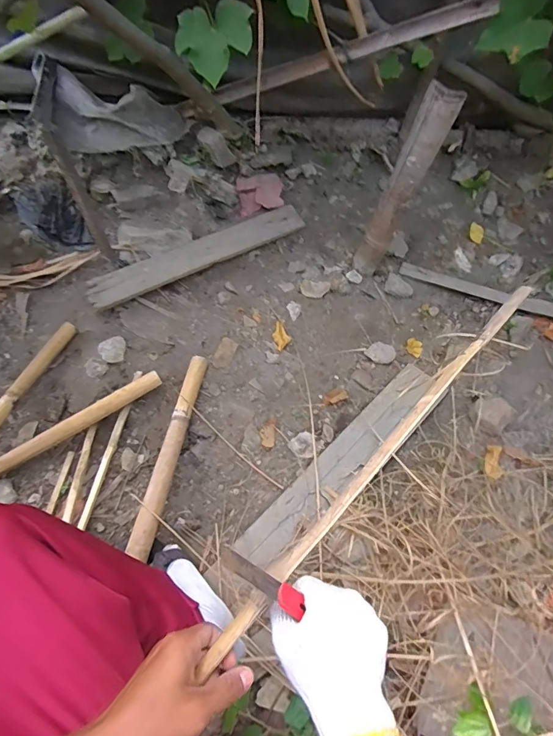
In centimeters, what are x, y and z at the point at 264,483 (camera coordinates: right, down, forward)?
(-2.5, 24.0, 85.0)

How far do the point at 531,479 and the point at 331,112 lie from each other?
1119 mm

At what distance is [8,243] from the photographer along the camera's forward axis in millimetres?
1095

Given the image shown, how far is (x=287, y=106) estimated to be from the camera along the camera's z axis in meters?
1.172

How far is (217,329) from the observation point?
1.012 m

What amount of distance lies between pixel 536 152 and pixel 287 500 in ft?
3.961

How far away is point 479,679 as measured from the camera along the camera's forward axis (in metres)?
0.619

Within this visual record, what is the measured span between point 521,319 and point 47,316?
1.162 m

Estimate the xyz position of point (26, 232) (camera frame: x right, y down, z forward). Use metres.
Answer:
(-0.673, -0.364, 1.097)

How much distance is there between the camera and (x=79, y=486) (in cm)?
82.1

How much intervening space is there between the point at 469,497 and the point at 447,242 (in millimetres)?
689

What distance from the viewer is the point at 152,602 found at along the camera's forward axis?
21.44 inches

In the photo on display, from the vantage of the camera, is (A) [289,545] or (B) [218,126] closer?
(A) [289,545]

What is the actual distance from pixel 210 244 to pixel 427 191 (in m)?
0.655

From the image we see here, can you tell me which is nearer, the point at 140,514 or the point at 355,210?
the point at 140,514

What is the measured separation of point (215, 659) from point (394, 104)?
4.350 feet

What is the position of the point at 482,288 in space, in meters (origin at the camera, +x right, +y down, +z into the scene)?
(0.519, -0.200, 1.050)

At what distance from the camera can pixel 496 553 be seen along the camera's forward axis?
75.8 cm

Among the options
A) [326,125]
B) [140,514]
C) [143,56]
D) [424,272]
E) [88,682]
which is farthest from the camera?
[326,125]

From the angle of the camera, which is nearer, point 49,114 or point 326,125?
point 49,114

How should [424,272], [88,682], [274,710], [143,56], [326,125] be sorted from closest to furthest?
[88,682] → [274,710] → [143,56] → [424,272] → [326,125]

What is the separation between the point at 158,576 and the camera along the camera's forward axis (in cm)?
62.1

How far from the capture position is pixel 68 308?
102.2 centimetres
